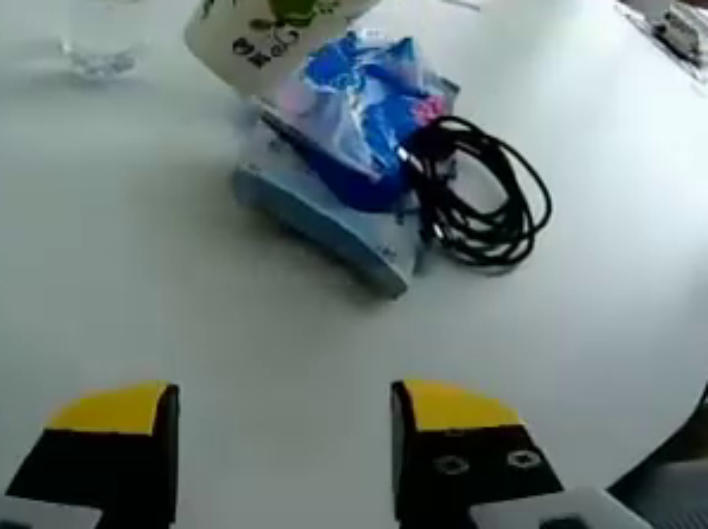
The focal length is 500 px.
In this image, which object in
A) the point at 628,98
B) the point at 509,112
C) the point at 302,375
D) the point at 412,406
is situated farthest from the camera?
the point at 628,98

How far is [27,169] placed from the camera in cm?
20.7

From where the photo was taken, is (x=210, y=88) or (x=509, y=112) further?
(x=509, y=112)

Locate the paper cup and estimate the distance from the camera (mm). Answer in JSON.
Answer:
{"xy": [267, 10], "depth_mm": 174}

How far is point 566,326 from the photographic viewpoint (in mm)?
296

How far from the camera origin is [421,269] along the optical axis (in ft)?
0.906

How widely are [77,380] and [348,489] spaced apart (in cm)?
11.3

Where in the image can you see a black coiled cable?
[473, 190]

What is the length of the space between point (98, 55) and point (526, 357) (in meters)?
0.302

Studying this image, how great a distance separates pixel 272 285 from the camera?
0.759ft

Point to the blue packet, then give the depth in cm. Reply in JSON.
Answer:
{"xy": [343, 136], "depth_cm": 26.4}

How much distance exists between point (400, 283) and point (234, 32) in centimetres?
13.9

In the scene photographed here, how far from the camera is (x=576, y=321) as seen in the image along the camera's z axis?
0.303 m

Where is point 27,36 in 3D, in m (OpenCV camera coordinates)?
(-0.217, -0.145, 0.257)

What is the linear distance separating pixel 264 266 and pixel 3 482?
15.2 centimetres

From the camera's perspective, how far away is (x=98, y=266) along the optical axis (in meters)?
0.198

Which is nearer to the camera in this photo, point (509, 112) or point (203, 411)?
point (203, 411)

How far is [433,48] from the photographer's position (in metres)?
0.468

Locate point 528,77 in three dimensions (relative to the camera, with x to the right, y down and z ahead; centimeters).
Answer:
(20.7, -20.6, 52.7)

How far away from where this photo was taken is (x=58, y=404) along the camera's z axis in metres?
0.159
